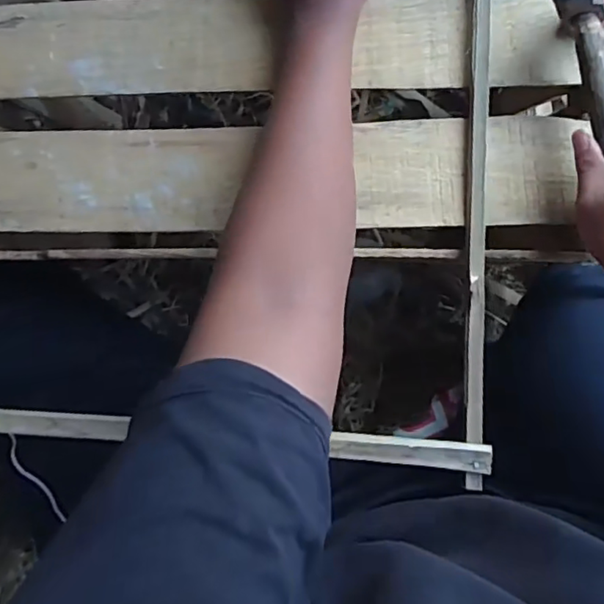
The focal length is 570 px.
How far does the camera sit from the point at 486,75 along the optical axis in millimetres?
447

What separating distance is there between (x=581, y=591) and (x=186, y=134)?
0.42 meters

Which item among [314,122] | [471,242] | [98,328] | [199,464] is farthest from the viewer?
[98,328]

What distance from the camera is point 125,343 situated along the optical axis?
705 mm

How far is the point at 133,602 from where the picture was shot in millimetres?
234

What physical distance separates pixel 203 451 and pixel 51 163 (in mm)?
345

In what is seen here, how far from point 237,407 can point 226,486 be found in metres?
0.04

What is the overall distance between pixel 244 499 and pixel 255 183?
0.20m

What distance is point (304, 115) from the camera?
39.9 cm

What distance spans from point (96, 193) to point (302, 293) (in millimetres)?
241

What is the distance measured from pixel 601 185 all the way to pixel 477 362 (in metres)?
0.16

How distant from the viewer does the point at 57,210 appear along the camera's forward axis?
0.50m

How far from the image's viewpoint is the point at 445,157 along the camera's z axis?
0.47 meters

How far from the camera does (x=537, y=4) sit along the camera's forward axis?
0.45m

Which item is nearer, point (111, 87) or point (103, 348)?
point (111, 87)

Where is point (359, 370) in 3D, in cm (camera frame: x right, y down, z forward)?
(7.4, 8.0, 77.9)

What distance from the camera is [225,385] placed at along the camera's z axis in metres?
0.30

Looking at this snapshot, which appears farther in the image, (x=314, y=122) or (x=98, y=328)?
(x=98, y=328)

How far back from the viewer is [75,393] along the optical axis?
0.67 m

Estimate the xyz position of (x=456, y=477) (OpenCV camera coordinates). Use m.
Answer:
(0.118, 0.128, 0.477)

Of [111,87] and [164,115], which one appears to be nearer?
[111,87]

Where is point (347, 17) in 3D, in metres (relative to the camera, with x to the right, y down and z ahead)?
(0.036, -0.228, 0.420)

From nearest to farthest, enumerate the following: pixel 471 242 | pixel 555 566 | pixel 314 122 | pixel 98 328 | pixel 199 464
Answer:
pixel 199 464 < pixel 555 566 < pixel 314 122 < pixel 471 242 < pixel 98 328
